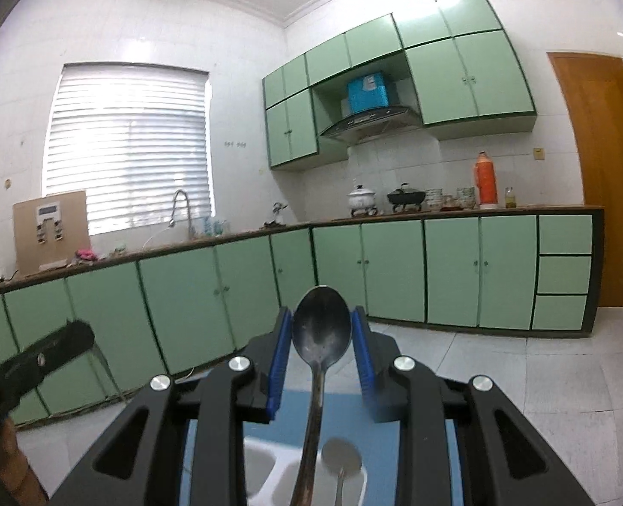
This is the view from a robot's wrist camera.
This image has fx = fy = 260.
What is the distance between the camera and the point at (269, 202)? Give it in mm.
2496 millimetres

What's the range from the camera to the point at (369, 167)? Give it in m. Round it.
2.26 metres

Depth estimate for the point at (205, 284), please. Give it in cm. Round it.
145 centimetres

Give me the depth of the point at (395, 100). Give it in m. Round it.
1.85 metres

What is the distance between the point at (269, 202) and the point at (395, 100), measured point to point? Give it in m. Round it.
1.49 metres

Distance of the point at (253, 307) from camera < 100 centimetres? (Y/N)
N

